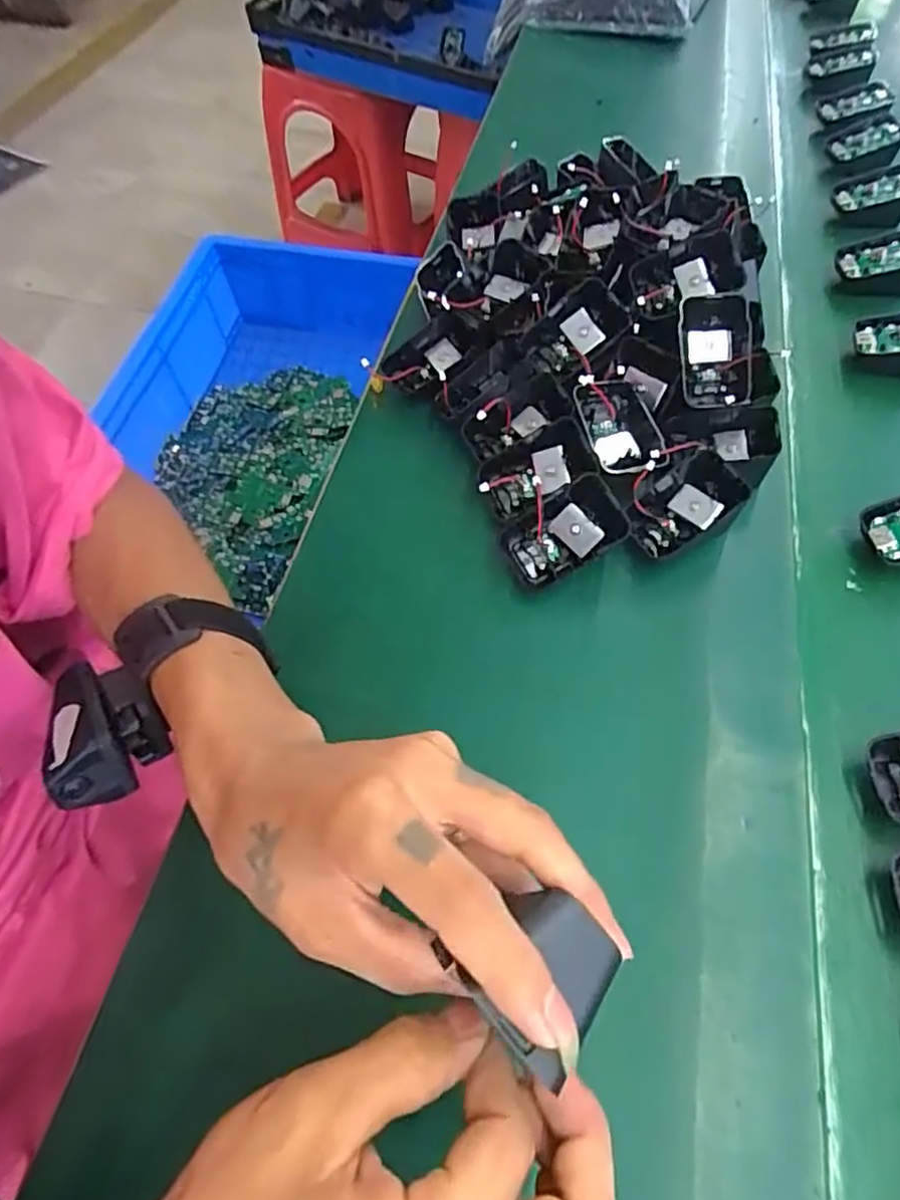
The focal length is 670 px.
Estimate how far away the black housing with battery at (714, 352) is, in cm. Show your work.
Edge pixels: (712, 296), (720, 407)
Real span ≈ 7.1 cm
Apparent span = √((720 - 712)² + (407 - 296)²) = 111 px
Distance from the camera = focal length · real span / apparent span = 670 · 7.1 / 111 = 42.9 cm
